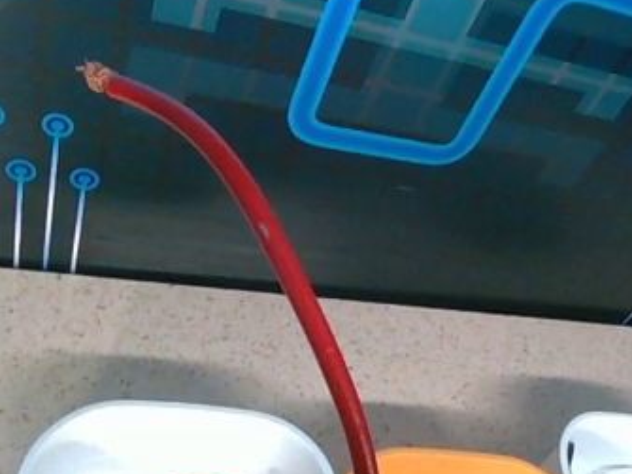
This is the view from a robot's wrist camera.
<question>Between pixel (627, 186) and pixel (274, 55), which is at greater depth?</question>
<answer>Pixel (627, 186).</answer>
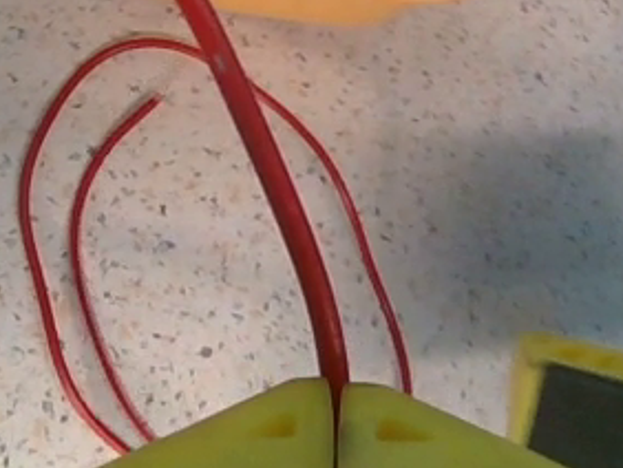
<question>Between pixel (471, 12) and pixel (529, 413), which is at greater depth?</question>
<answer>Pixel (471, 12).</answer>
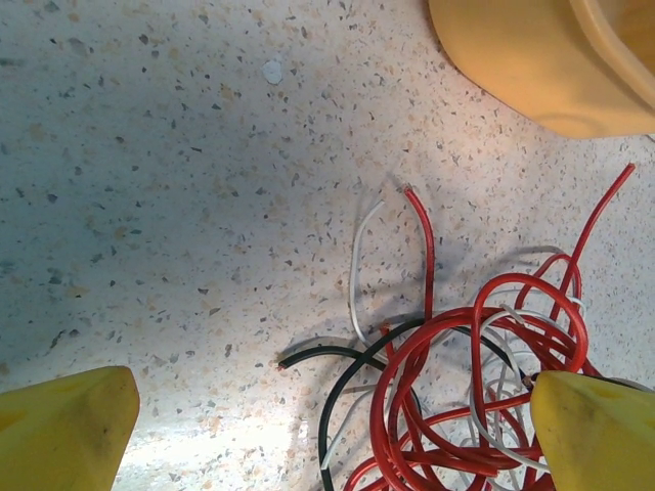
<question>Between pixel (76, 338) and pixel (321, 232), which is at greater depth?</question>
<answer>Pixel (321, 232).</answer>
